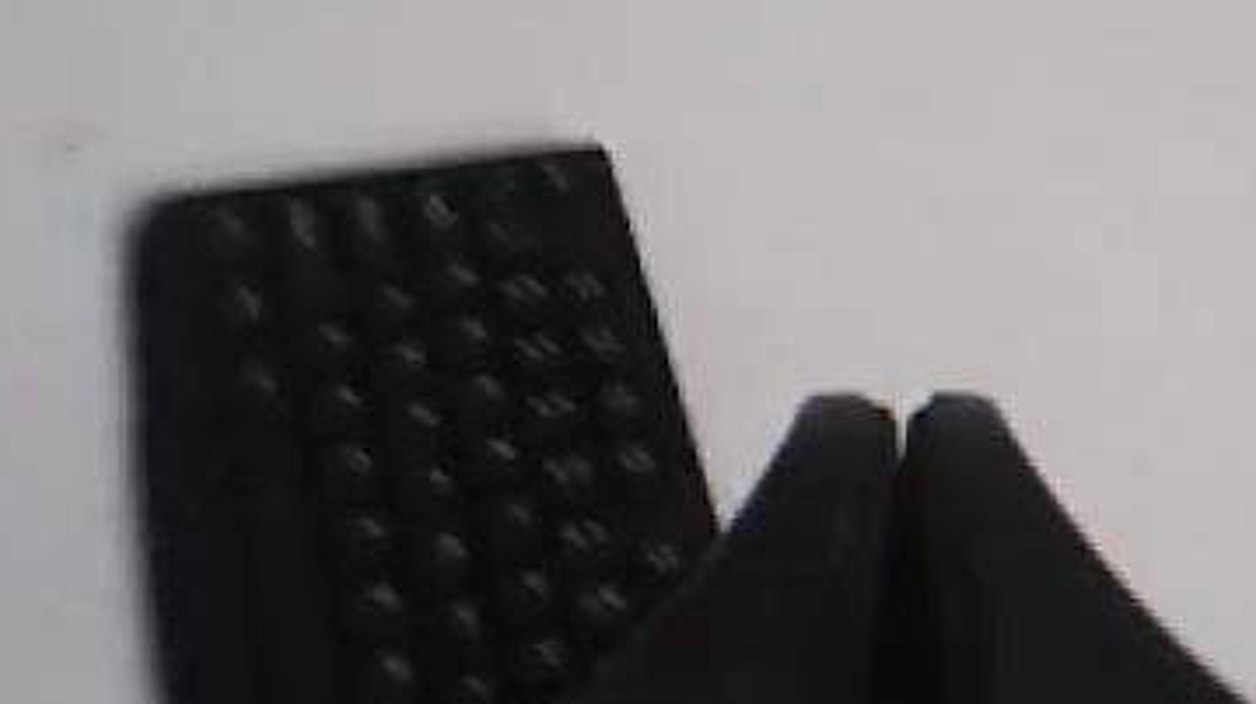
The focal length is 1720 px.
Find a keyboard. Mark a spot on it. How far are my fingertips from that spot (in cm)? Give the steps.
Where the fingertips would meet: at (897, 613), depth ≈ 12.0 cm
Keyboard: at (425, 485), depth ≈ 47.5 cm
Forward = object depth − fingertip depth = 47.5 − 12.0 = 35.5 cm
Right of the fingertips ≈ -12.5 cm
Down from the fingertips ≈ 6.4 cm
Straight-line distance = √(forward² + right² + down²) = √(35.5² + (-12.5)² + 6.4²) = 38.2 cm
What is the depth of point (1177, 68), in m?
0.69
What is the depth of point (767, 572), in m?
0.09
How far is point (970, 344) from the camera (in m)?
0.58
